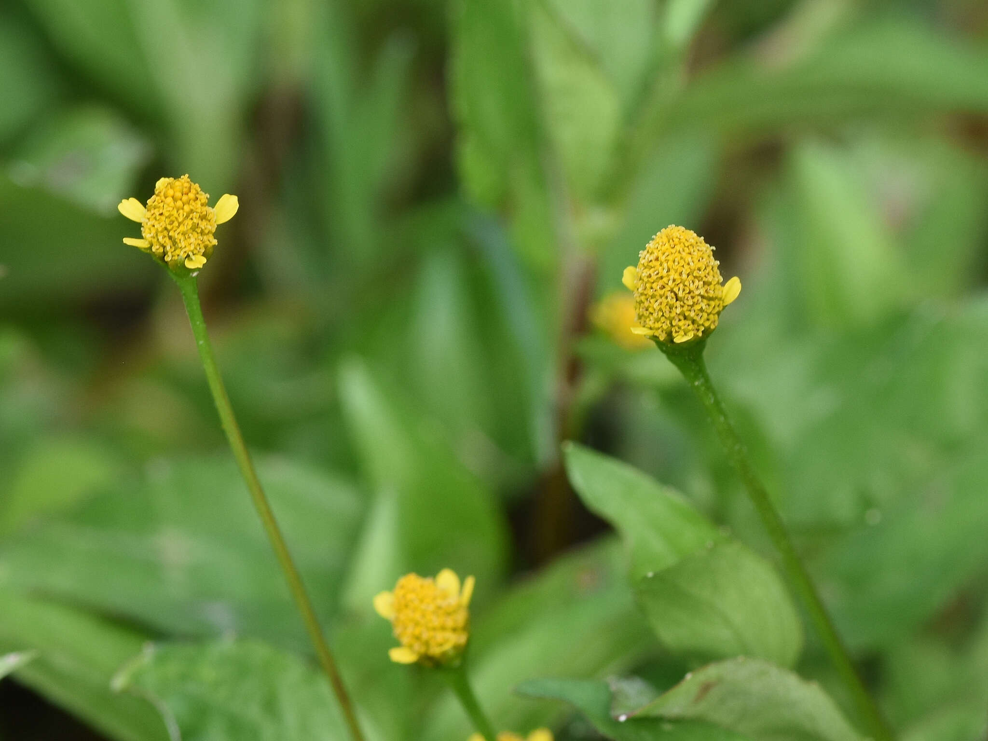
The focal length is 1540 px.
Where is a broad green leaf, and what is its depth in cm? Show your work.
Position in the image: (415, 495)
Opposite edges: (354, 359), (482, 598)
Size in pixels = sqrt((482 - 354)^2 + (598 - 359)^2) = 271 px
Physical size: about 3.2 cm
Distance from the camera = focal length * physical size / size in pixels = 1540 * 3.2 / 271 = 18.2 cm
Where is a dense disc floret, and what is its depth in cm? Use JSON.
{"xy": [178, 221], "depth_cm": 12.1}
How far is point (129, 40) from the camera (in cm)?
23.1
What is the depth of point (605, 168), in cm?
16.3
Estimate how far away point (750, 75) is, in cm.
22.0
